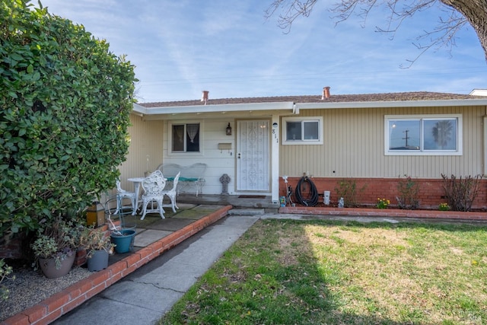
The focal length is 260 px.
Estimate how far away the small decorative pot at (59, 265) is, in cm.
256.3
